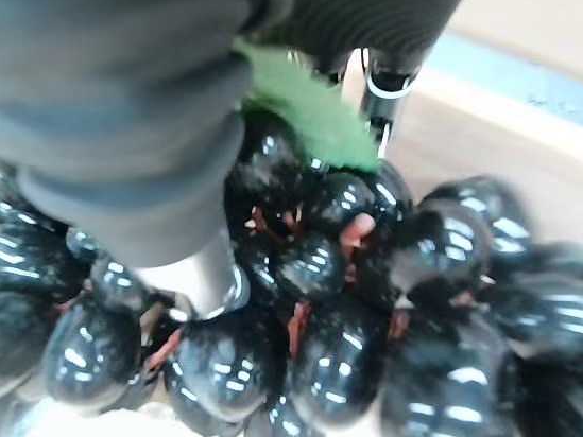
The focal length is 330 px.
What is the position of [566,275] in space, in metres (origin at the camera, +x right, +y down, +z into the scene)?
(0.058, 0.012, 0.075)

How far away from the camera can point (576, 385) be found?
0.206 ft

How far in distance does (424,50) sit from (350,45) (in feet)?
0.073

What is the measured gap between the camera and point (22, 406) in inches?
2.96

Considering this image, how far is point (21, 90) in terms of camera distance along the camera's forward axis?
1.52 inches

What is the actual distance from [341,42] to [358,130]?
0.027 m

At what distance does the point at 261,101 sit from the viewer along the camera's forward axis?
0.298 ft

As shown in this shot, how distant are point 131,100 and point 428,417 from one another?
70 millimetres

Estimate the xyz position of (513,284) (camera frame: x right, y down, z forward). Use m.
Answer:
(0.048, 0.014, 0.076)

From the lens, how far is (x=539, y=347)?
0.222ft

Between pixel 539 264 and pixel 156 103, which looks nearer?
pixel 156 103

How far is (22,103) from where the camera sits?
40 millimetres

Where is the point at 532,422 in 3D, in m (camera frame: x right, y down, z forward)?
(0.045, 0.038, 0.064)

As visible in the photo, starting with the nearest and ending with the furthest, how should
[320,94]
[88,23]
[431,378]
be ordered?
[88,23], [431,378], [320,94]

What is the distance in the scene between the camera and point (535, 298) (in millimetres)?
71

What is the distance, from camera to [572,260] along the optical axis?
8.3cm

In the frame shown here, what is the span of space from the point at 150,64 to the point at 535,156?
17.0cm

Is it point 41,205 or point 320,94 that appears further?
point 320,94

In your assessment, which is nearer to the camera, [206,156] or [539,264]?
[206,156]

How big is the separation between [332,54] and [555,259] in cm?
7.2

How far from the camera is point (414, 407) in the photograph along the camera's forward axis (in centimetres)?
6.2

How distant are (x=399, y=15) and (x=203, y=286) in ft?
0.218

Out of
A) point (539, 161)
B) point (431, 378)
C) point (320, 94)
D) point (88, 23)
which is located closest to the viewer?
point (88, 23)
